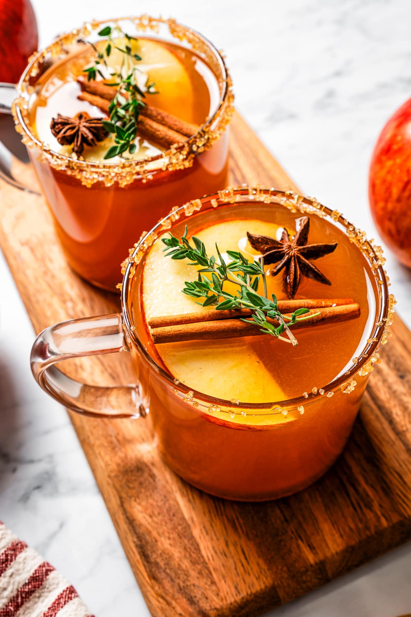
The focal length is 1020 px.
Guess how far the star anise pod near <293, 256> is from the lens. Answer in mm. 328 mm
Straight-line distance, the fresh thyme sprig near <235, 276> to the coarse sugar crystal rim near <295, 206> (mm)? 43 mm
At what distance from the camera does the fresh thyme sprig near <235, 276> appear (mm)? 320 mm
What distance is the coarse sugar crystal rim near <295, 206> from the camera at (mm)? 348 mm
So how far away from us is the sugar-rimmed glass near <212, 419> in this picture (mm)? 312 mm
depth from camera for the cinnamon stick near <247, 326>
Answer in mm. 316 mm
